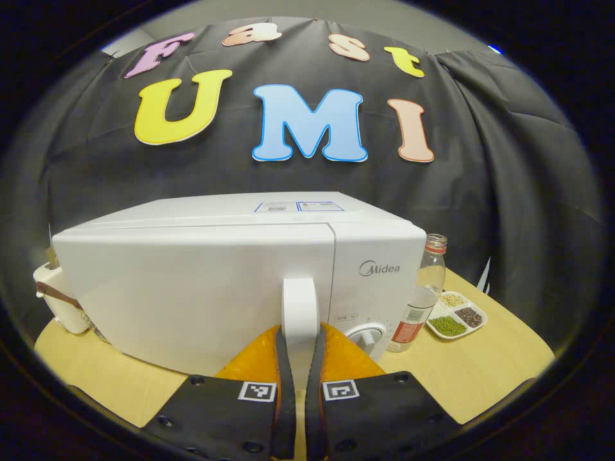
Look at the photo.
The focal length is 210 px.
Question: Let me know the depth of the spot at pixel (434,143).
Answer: ~631 millimeters

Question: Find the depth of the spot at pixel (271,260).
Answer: ~132 millimeters

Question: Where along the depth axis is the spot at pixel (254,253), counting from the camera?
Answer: ~129 millimeters

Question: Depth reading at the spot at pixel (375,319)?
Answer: ~166 millimeters

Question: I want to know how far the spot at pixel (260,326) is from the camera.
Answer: ~151 millimeters

